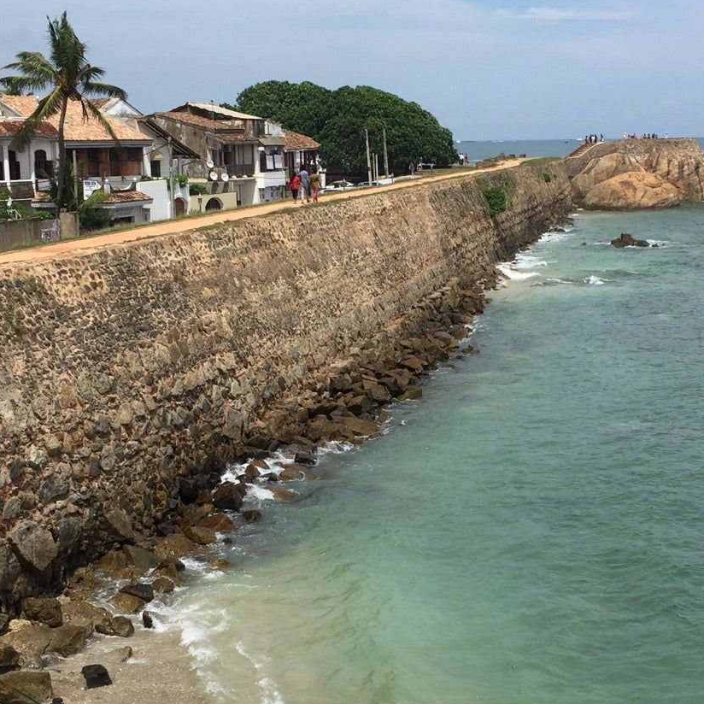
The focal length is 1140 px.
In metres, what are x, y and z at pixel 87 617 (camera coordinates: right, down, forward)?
(-4.54, 4.57, 19.84)

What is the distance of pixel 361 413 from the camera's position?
3336cm

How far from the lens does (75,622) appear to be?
774 inches

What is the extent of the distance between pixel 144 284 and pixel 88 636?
1186cm

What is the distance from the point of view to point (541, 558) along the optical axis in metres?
21.9

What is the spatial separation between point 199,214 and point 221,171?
43.3ft

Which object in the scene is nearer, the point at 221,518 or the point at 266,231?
the point at 221,518

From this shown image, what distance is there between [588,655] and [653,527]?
5.96 metres

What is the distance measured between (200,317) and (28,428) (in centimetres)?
900

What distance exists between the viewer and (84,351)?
83.2ft

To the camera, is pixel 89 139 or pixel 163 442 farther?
pixel 89 139

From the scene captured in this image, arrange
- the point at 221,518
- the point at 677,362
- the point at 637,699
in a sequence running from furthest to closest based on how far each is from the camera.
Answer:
the point at 677,362 → the point at 221,518 → the point at 637,699

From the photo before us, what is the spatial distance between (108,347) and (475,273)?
36.3 metres

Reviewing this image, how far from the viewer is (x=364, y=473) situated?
92.8 feet

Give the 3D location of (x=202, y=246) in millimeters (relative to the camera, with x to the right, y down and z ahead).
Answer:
(-4269, -3002, 33390)

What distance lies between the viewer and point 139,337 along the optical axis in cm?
2754

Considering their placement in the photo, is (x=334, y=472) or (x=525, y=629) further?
(x=334, y=472)

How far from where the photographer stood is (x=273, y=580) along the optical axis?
21514mm

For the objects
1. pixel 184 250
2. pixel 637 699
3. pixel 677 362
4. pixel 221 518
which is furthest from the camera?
pixel 677 362

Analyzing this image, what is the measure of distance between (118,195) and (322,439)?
57.5 feet

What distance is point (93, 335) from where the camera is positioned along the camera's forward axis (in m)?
26.0

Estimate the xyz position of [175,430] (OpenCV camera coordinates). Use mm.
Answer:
(-4090, 1832, 26938)

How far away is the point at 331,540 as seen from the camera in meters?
23.6
